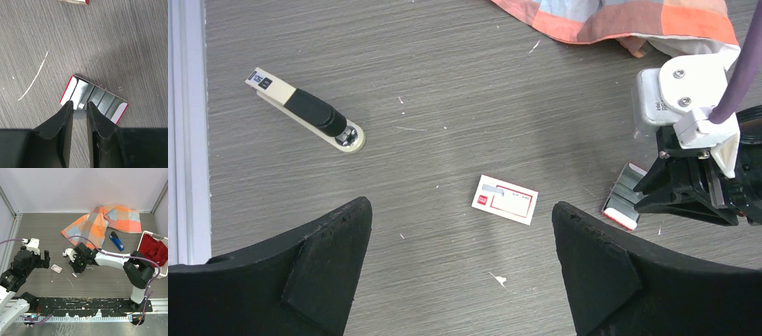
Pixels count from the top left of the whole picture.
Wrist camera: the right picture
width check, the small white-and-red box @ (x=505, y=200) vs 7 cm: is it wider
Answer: no
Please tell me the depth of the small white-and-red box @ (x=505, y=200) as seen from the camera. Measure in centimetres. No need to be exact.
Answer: I'd estimate 34 cm.
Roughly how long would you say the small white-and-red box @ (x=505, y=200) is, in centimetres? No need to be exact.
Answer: Roughly 7 cm at its longest.
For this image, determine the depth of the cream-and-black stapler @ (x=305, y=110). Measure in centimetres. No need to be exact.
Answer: Approximately 31 cm.
